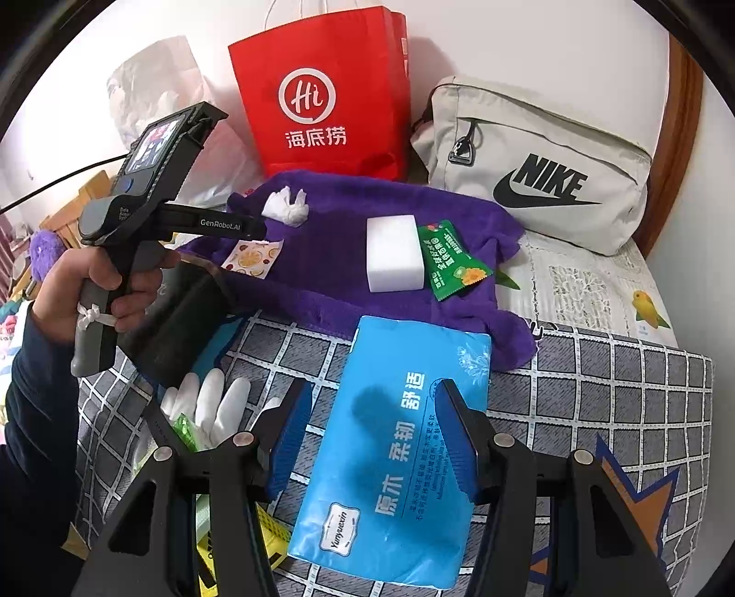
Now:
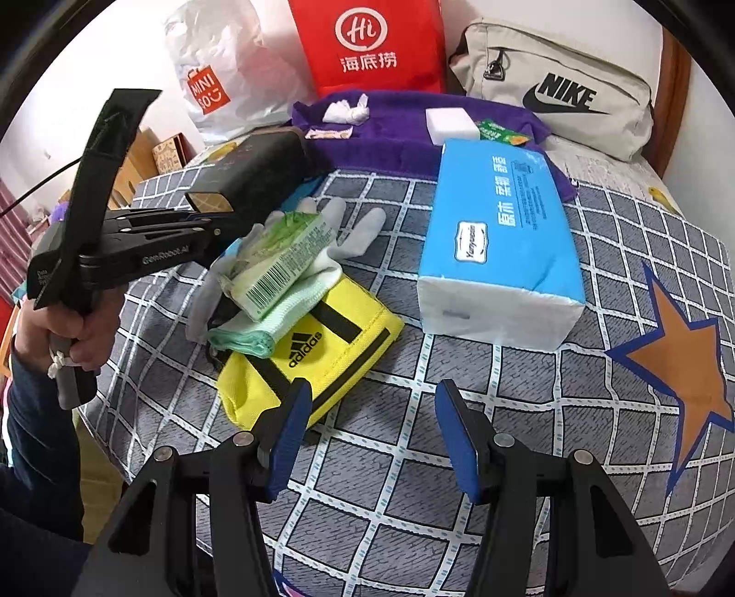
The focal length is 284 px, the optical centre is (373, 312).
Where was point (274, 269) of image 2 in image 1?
hidden
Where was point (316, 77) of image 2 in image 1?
[262, 152]
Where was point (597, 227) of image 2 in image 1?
[550, 404]
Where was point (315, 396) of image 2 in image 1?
hidden
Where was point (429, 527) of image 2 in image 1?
out of view
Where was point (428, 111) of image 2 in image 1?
[369, 225]
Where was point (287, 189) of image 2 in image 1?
[207, 334]
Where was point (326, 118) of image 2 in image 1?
[265, 213]
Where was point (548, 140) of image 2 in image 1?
[519, 246]
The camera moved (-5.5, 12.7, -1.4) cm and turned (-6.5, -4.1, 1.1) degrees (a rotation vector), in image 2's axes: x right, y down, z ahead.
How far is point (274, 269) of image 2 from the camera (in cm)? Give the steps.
In image 1: hidden, so can't triangulate
Depth by eye ≈ 15.1 cm
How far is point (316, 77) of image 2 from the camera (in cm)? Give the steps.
In image 1: (262, 152)
Lens distortion: too large to triangulate
Depth by eye ≈ 36.9 cm
